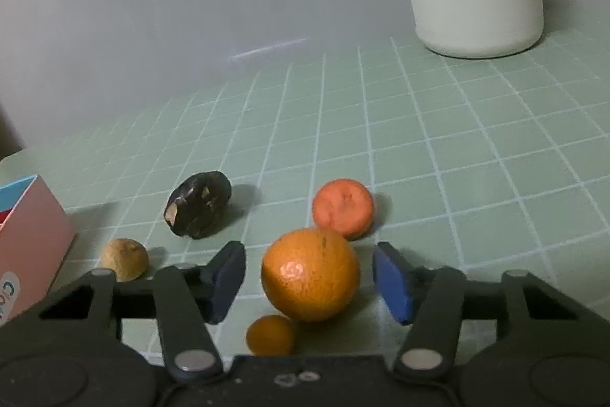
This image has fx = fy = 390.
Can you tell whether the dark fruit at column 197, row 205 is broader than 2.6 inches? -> No
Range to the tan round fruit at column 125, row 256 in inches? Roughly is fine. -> 8 inches
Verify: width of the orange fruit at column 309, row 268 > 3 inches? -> No
